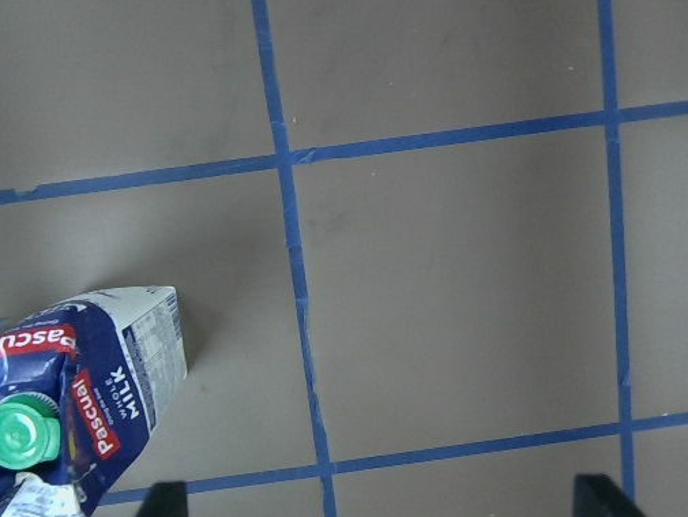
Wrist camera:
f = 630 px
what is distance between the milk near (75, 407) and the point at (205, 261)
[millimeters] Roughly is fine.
Measured in 3D, the distance from the milk near (75, 407) to the point at (205, 261) is 181 millimetres.
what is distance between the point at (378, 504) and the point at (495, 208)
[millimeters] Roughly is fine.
Measured in 3D, the distance from the point at (378, 504) to the point at (495, 208) is 247 millimetres.
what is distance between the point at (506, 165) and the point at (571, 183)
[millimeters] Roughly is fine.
Measured in 3D, the distance from the point at (506, 165) to the point at (571, 183) is 50 millimetres.
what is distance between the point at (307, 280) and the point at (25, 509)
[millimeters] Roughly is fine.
Measured in 3D, the distance from the point at (307, 280) to the point at (25, 509) is 242 millimetres.
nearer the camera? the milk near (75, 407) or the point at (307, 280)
The milk near (75, 407) and the point at (307, 280) differ in depth, and the closer of them is the milk near (75, 407).
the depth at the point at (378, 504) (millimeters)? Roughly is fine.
The depth at the point at (378, 504) is 498 millimetres.
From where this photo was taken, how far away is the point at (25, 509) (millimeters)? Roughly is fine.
From the lens, the point at (25, 509) is about 272 millimetres away.
